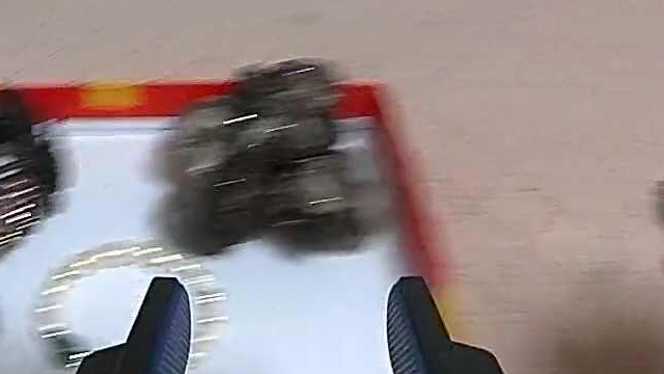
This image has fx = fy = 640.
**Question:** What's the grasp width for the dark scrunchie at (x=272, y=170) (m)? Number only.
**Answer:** 0.075

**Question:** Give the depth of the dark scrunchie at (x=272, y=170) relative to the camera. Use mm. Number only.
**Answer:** 233

